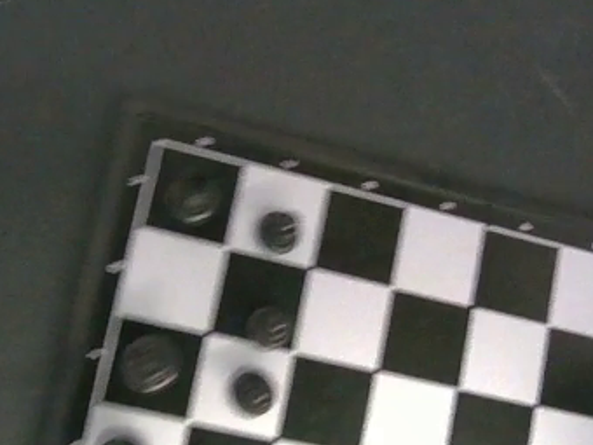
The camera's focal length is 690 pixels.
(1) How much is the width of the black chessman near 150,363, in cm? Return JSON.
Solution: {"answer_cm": 2.1}
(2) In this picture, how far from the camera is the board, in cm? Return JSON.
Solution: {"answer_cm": 26.0}
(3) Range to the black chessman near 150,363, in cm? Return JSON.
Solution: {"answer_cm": 23.5}
